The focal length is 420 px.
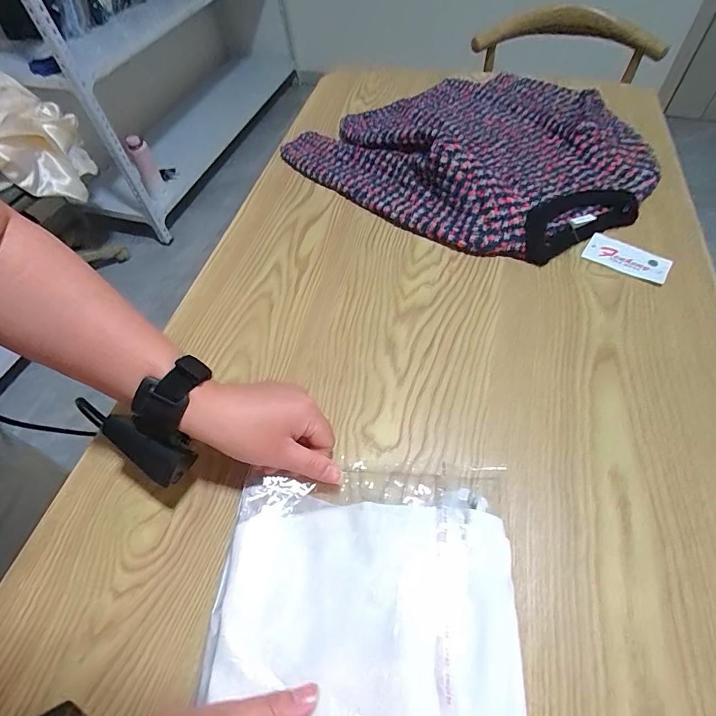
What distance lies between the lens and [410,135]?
556 millimetres

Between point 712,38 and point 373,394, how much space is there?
269.0cm

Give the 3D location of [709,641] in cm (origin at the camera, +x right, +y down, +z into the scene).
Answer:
(23.4, 18.9, 27.8)

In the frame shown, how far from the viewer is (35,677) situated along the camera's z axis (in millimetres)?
290

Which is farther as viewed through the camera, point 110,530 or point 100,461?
point 100,461

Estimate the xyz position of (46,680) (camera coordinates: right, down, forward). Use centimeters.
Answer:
(-21.6, 22.3, 28.8)

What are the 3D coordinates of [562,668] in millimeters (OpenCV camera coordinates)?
(135, 205, 274)

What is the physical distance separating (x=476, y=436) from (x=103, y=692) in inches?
13.03

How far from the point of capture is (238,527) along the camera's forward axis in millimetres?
314

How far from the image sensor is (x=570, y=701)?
0.264 metres

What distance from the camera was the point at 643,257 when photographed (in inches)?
19.52

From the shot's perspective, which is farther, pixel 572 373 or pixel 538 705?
pixel 572 373

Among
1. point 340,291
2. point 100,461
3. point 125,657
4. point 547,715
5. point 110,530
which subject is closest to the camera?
point 547,715

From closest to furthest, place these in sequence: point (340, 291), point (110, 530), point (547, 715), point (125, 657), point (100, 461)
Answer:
point (547, 715) → point (125, 657) → point (110, 530) → point (100, 461) → point (340, 291)

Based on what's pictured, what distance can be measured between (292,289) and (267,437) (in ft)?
0.753

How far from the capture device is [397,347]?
1.425 feet

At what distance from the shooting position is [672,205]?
0.528 metres

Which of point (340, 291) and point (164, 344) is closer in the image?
point (164, 344)

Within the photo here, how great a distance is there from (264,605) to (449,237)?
0.427 m

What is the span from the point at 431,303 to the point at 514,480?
0.680 feet

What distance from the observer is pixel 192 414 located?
0.996 feet

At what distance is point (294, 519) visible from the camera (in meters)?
0.324

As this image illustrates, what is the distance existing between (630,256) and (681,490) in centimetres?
28.8
